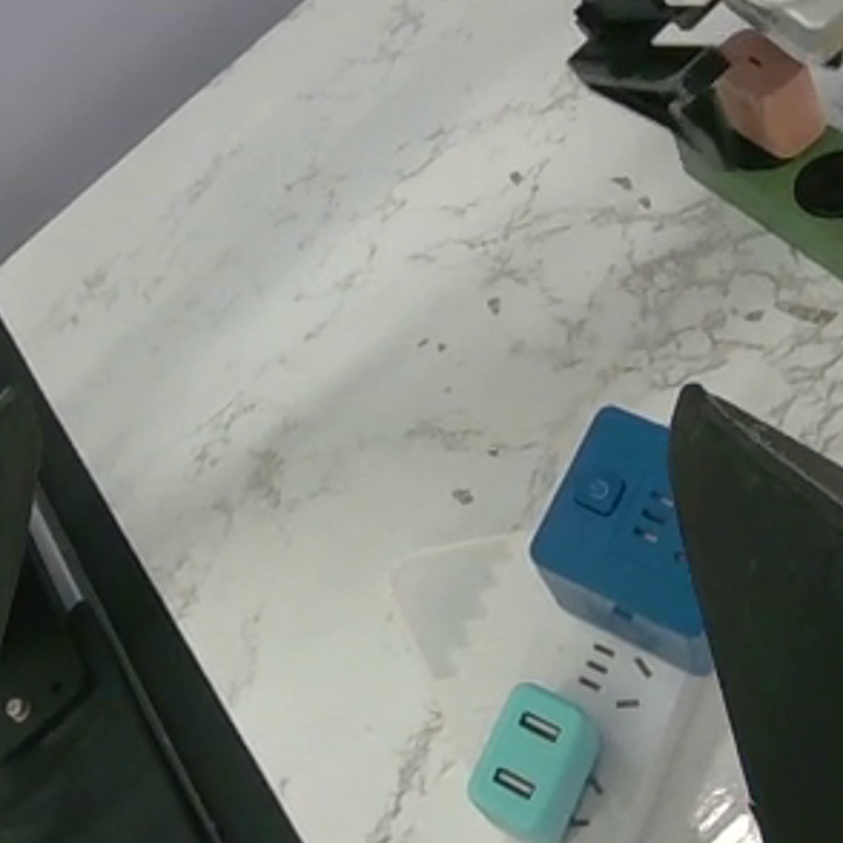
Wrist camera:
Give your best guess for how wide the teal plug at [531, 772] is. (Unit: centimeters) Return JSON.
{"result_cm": 3.2}
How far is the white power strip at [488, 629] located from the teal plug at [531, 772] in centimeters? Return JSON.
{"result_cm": 7.6}
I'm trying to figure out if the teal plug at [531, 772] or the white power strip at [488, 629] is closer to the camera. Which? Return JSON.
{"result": "teal plug"}
